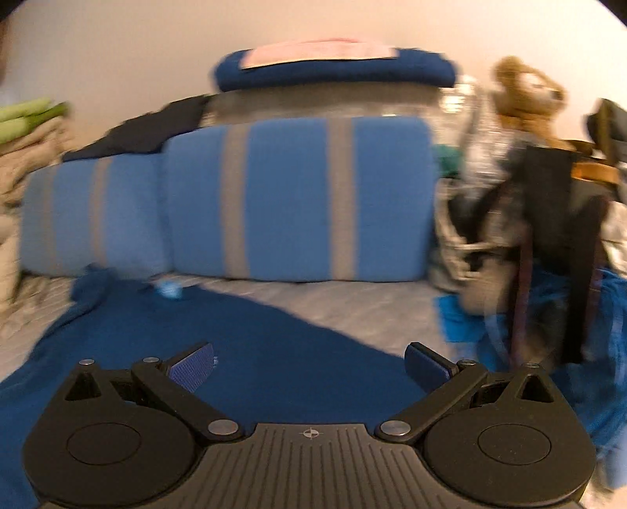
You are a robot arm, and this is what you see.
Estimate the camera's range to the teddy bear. roughly 19.9 inches
